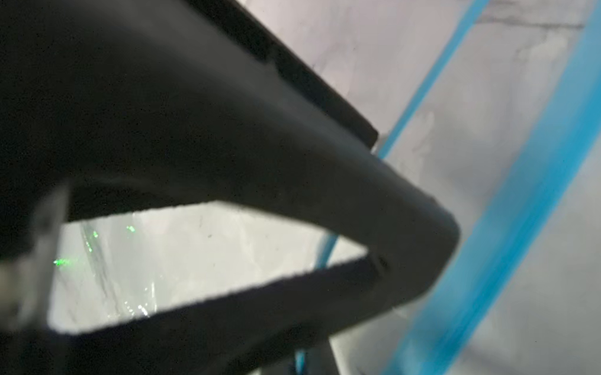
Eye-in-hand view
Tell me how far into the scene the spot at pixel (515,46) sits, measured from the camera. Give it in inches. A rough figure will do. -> 4in.
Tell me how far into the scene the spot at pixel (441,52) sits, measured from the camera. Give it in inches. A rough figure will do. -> 4in.
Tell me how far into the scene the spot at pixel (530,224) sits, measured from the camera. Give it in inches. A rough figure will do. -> 3in.
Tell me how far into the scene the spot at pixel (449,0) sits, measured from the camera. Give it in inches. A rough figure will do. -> 4in.
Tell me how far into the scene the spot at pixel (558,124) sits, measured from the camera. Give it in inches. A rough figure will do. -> 3in.
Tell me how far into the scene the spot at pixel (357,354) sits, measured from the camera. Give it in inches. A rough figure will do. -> 4in.
